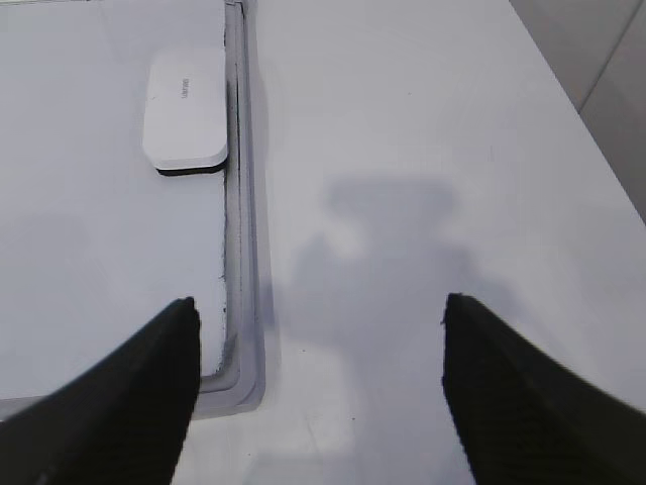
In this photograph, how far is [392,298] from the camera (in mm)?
333

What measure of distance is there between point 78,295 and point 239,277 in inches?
4.08

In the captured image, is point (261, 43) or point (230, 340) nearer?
point (230, 340)

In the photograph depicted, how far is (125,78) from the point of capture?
0.449 m

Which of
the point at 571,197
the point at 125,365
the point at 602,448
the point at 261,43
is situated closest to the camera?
the point at 602,448

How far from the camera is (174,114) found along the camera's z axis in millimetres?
380

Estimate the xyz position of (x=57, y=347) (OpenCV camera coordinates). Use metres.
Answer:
(-0.162, 0.074, 0.302)

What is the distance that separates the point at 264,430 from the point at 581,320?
0.214 meters

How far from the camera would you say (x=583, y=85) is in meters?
0.569

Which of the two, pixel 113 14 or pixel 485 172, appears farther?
pixel 113 14

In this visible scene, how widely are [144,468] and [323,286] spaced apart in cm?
25.0

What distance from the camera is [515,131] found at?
429 millimetres

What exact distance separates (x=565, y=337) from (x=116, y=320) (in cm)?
28.5

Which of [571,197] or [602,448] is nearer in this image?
[602,448]

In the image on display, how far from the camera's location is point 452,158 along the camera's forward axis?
40.9 cm

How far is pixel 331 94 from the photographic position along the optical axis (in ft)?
1.479

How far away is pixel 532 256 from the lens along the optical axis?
0.356 meters

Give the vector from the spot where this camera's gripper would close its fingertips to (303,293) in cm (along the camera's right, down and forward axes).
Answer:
(-1.4, 2.1, 21.1)

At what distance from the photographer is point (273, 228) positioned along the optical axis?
36.2 cm

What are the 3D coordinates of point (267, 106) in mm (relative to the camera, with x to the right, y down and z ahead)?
(-51, -104, 439)

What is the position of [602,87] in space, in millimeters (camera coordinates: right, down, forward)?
(306, -151, 553)

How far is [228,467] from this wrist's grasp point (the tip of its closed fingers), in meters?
0.191

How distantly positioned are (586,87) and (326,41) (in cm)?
30.6

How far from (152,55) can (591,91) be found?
0.474 metres

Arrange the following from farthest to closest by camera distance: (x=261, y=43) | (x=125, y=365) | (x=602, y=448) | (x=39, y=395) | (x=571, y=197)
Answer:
(x=261, y=43) → (x=571, y=197) → (x=39, y=395) → (x=125, y=365) → (x=602, y=448)

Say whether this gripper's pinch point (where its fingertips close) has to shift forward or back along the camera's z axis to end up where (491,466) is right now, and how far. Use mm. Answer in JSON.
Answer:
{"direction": "back", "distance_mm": 27}

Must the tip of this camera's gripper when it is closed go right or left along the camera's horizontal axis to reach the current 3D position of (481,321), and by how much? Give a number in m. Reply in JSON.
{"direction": "right", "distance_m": 0.033}
